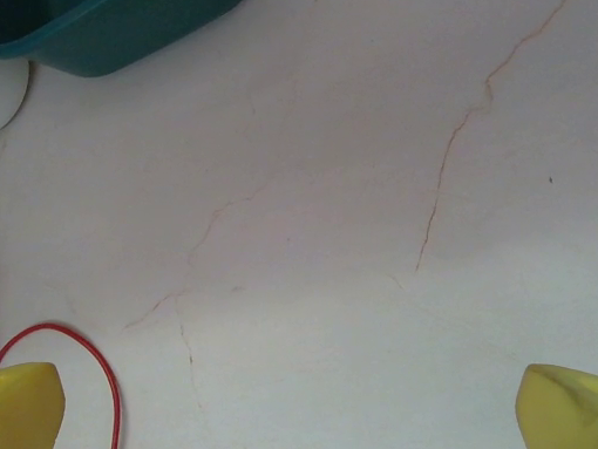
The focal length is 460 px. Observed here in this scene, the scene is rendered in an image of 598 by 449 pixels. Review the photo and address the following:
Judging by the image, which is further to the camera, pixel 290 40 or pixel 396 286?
pixel 290 40

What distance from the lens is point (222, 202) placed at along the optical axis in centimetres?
23.5

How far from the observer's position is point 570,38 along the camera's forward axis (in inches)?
7.42

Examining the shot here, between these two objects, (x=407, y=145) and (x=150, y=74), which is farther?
(x=150, y=74)

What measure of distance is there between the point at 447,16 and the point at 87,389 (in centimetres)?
26.7

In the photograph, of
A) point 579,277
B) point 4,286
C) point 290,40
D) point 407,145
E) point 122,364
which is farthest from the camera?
point 4,286

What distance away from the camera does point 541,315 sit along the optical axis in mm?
186

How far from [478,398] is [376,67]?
0.494 ft

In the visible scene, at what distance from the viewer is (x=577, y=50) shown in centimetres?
18.7

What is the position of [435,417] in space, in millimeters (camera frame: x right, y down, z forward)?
(58, 82, 196)

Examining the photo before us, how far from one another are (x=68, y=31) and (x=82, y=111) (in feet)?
0.263

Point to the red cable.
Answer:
(117, 403)

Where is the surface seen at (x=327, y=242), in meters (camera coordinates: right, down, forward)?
(0.013, 0.008, 0.216)

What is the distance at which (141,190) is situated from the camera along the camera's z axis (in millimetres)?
252

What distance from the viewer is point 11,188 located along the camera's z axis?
0.932 feet

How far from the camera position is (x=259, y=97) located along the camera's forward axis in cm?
23.2

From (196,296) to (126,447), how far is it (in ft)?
0.306

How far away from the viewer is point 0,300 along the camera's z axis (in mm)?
282
